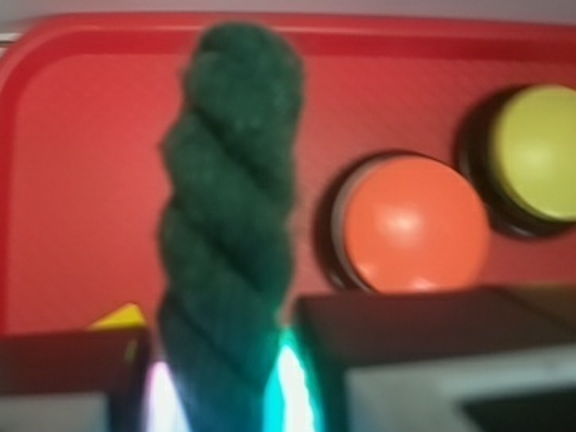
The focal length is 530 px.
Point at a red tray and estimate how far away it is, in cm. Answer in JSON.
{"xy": [79, 108], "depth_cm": 28.3}
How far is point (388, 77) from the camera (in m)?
0.295
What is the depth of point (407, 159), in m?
0.254
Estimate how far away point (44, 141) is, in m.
0.280
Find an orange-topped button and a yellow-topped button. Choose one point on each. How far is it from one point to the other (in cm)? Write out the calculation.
Orange-topped button: pixel (408, 220), depth ≈ 24.8 cm
Yellow-topped button: pixel (554, 144), depth ≈ 25.9 cm
Offset in the image plane ≈ 8.7 cm
Depth offset = 25.9 − 24.8 = 1.1 cm
Straight-line distance = √(offset in the image plane² + depth offset²) = √(8.7² + 1.1²) = 8.8 cm
